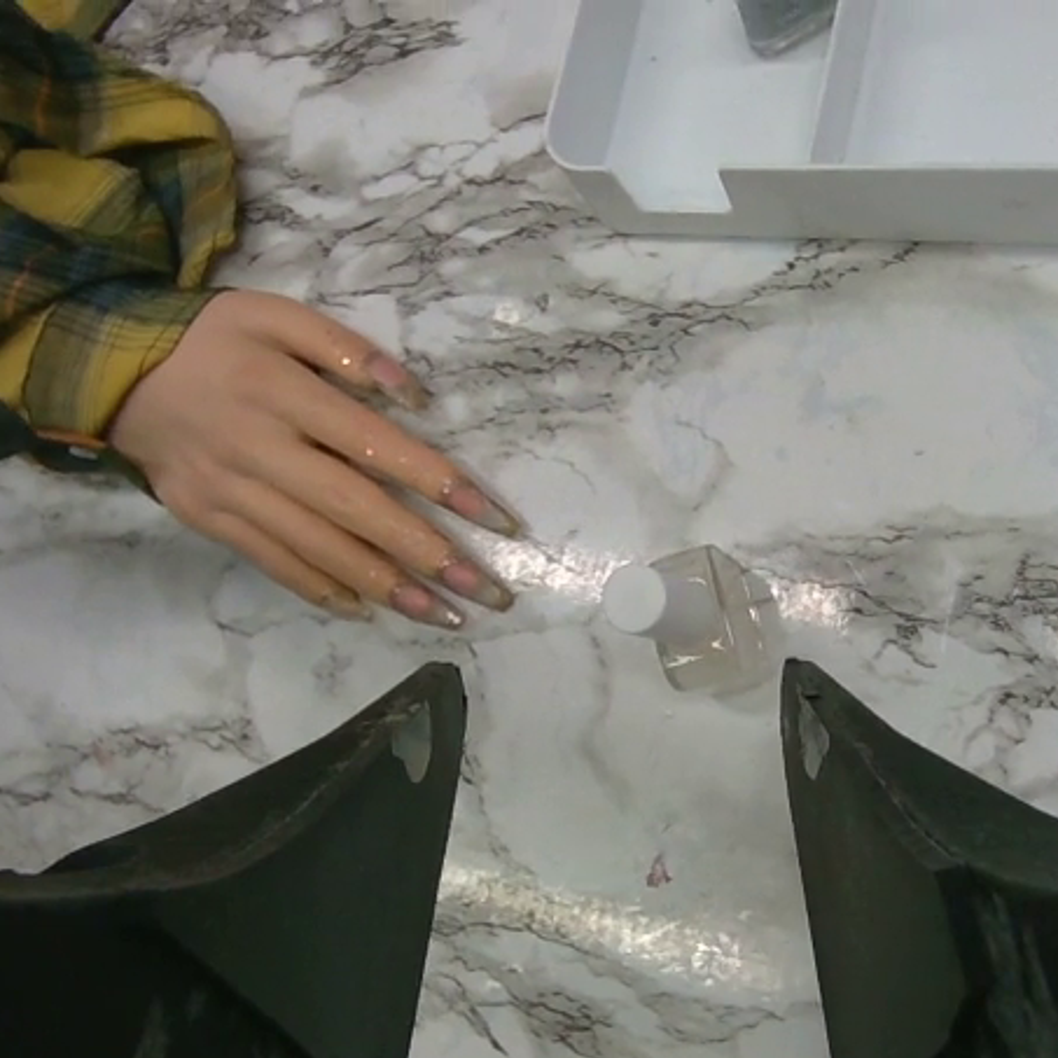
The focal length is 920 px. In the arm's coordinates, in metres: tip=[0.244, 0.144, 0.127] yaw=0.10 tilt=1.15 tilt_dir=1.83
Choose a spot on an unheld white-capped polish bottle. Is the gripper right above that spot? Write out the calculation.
Unheld white-capped polish bottle: at (692, 601)
Where the gripper would land: (778, 730)
Gap right in the picture: about -0.006 m
Gap up in the picture: about 0.027 m
Picture right, in the arm's axes = (cos(yaw), sin(yaw)) = (cos(0.10), sin(0.10)) = (0.995, 0.100)
Picture up, in the arm's axes = (-sin(yaw), cos(yaw)) = (-0.100, 0.995)
Move = gap right * picture right + gap up * picture up = -0.006 * (0.995, 0.100) + 0.027 * (-0.100, 0.995) = (-0.009, 0.026) m
Goal = tip + move = (0.244, 0.144) + (-0.009, 0.026) = (0.235, 0.170) m
Length of the move = sqrt((-0.009)^2 + 0.026^2) = 0.028 m
Lined up (within 0.02 m)? 0.028 >= 0.02, so no
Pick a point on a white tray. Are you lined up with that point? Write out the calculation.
White tray: at (1014, 122)
Where the gripper would land: (778, 730)
Gap right in the picture: about 0.079 m
Gap up in the picture: about 0.166 m
Picture right, in the arm's axes = (cos(yaw), sin(yaw)) = (cos(0.10), sin(0.10)) = (0.995, 0.100)
Picture up, in the arm's axes = (-sin(yaw), cos(yaw)) = (-0.100, 0.995)
Move = gap right * picture right + gap up * picture up = 0.079 * (0.995, 0.100) + 0.166 * (-0.100, 0.995) = (0.062, 0.173) m
Goal = tip + move = (0.244, 0.144) + (0.062, 0.173) = (0.306, 0.317) m
Length of the move = sqrt(0.062^2 + 0.173^2) = 0.184 m
Lined up (within 0.02 m)? 0.184 >= 0.02, so no
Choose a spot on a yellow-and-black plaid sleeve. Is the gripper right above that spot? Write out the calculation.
Yellow-and-black plaid sleeve: at (66, 176)
Where the gripper would land: (778, 730)
Gap right in the picture: about -0.272 m
Gap up in the picture: about 0.228 m
Picture right, in the arm's axes = (cos(yaw), sin(yaw)) = (cos(0.10), sin(0.10)) = (0.995, 0.100)
Picture up, in the arm's axes = (-sin(yaw), cos(yaw)) = (-0.100, 0.995)
Move = gap right * picture right + gap up * picture up = -0.272 * (0.995, 0.100) + 0.228 * (-0.100, 0.995) = (-0.293, 0.200) m
Goal = tip + move = (0.244, 0.144) + (-0.293, 0.200) = (-0.049, 0.344) m
Length of the move = sqrt((-0.293)^2 + 0.200^2) = 0.355 m
Lined up (within 0.02 m)? 0.355 >= 0.02, so no
